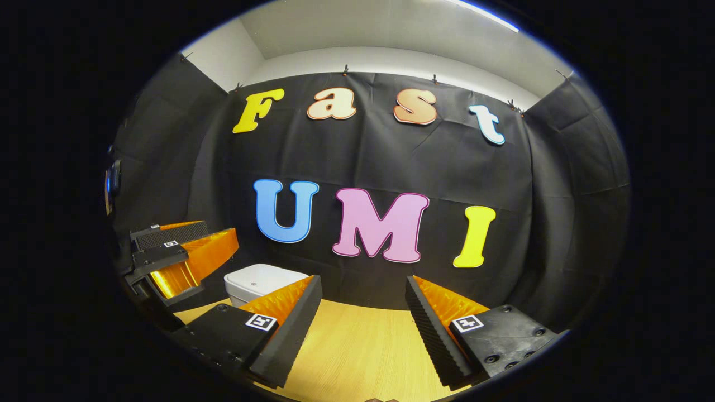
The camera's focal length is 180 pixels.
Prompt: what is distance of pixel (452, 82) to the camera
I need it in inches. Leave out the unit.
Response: 30.0

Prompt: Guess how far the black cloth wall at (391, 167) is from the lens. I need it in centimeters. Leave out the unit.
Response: 69.5

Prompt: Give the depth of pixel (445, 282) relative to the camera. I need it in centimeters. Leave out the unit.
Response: 65.4

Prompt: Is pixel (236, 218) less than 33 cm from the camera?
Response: no

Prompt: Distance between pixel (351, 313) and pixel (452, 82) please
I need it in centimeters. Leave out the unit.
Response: 158.0

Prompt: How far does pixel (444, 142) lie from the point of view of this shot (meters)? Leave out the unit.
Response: 0.695

